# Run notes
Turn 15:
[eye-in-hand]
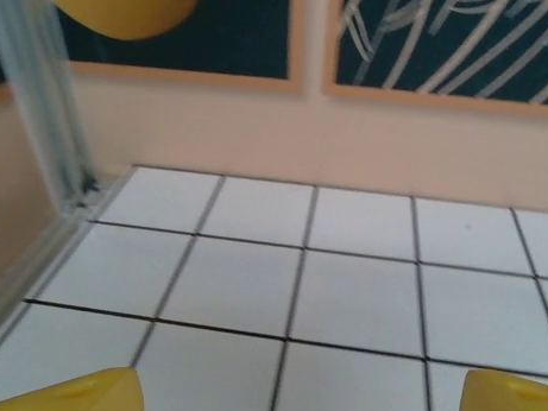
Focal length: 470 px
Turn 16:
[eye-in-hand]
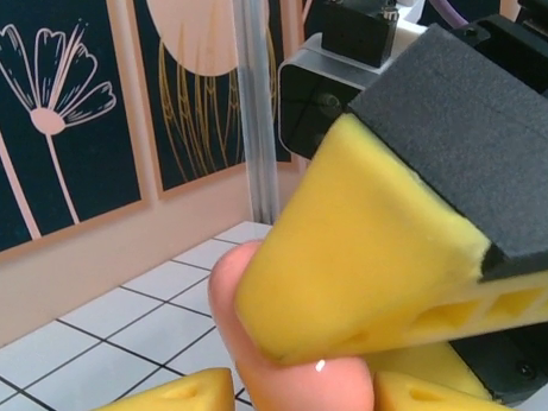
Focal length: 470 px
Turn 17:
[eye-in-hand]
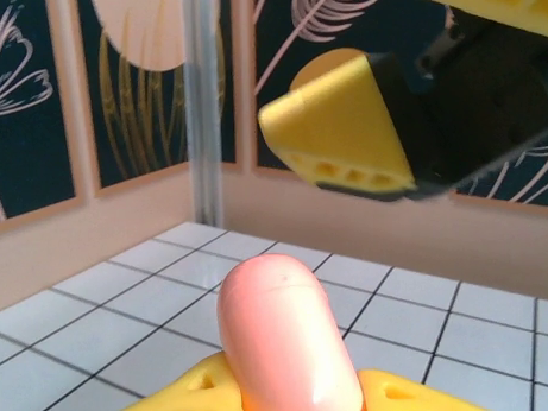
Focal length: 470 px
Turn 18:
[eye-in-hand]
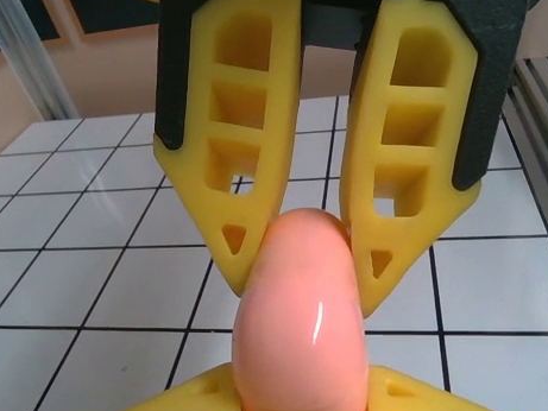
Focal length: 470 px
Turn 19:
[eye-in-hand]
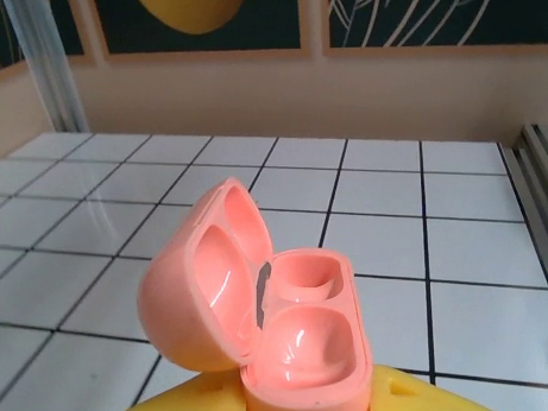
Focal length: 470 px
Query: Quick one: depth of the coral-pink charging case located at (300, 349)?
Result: 0.082 m or so.
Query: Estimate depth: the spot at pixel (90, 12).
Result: Looks like 0.731 m.
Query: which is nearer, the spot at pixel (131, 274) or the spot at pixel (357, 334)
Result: Should be the spot at pixel (357, 334).
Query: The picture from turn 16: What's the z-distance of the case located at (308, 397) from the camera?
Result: Around 0.074 m.
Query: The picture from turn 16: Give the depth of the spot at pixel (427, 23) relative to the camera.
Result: I'd estimate 0.679 m.
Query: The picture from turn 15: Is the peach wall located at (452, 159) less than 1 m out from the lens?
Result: yes
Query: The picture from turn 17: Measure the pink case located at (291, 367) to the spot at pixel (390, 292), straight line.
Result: Estimated: 0.593 m.
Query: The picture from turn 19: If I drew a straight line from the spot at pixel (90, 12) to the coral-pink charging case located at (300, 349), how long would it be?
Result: About 0.776 m, straight-line.
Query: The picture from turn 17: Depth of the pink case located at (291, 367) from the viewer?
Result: About 0.072 m from the camera.
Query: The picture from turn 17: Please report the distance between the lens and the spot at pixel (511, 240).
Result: 0.676 m or so.
